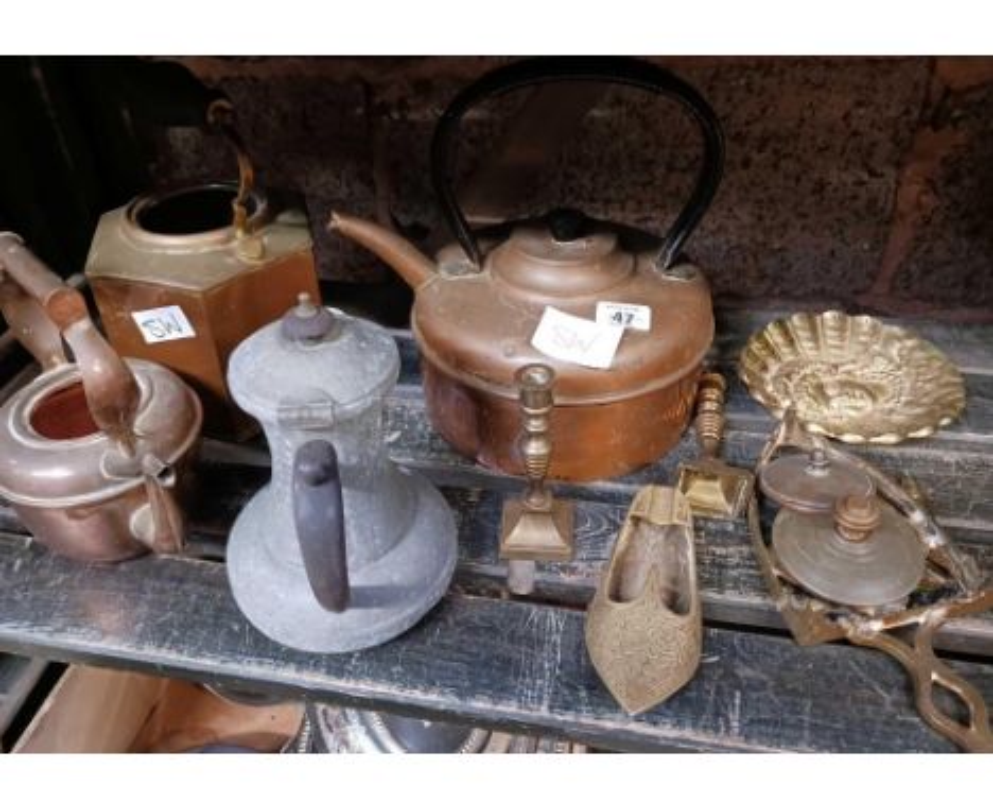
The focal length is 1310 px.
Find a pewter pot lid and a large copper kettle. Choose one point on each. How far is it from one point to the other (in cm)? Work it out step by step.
Pewter pot lid: pixel (312, 366), depth ≈ 76.7 cm
Large copper kettle: pixel (565, 279), depth ≈ 90.8 cm
Offset in the image plane ≈ 16.8 cm
Depth offset = 90.8 − 76.7 = 14.1 cm
Total distance = √(offset in the image plane² + depth offset²) = √(16.8² + 14.1²) = 21.9 cm
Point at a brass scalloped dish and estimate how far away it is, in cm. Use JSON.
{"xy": [851, 376], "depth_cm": 103.0}
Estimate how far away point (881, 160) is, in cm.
112.0
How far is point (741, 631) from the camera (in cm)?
85.9
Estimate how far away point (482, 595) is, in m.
0.88
